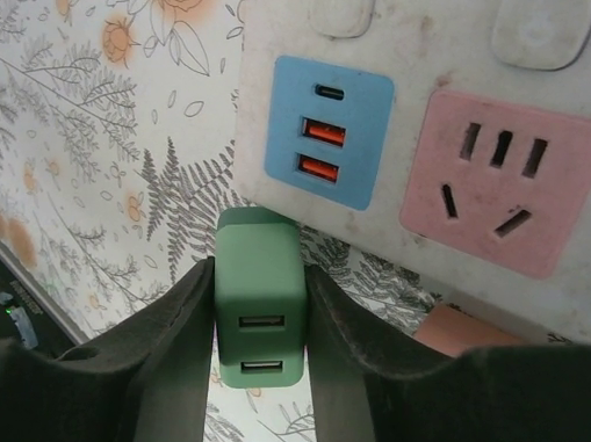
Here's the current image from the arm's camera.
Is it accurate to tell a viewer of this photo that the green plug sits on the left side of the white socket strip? yes
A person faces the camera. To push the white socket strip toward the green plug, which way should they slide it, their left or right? right
